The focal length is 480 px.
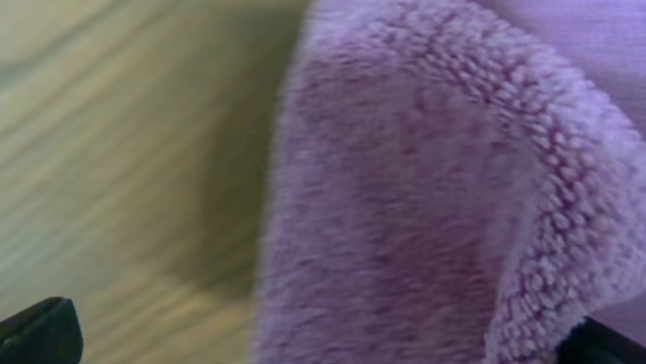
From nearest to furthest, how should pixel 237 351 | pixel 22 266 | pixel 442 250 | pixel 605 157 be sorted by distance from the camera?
pixel 605 157 < pixel 442 250 < pixel 237 351 < pixel 22 266

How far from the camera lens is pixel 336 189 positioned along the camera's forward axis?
118 millimetres

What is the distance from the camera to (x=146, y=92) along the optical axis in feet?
0.489

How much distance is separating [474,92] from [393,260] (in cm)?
4.3

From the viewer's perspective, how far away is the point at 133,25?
0.500 feet

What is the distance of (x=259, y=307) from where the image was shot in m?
0.127

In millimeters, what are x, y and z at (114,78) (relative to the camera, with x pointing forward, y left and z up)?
(154, 70, 35)

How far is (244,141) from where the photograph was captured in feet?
0.447

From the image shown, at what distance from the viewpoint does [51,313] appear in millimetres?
86

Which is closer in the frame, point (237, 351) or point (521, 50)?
point (521, 50)

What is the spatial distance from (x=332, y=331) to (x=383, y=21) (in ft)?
0.249

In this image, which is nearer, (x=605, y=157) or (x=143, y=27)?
(x=605, y=157)

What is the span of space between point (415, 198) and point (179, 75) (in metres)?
0.083

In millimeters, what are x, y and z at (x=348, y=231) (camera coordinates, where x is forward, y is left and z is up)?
(118, -6, -12)

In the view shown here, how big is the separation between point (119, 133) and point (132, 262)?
0.042 metres

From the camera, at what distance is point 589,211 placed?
90 mm

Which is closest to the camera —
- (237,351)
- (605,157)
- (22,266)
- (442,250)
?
(605,157)

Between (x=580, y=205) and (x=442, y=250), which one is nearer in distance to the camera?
(x=580, y=205)

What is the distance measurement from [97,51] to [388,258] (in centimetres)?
12.0

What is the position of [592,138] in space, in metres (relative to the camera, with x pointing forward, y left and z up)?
(0.091, -0.051, 0.008)

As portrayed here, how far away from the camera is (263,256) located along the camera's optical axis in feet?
0.432

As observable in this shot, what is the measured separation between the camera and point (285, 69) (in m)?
0.133

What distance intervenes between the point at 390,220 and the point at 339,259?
0.63 inches
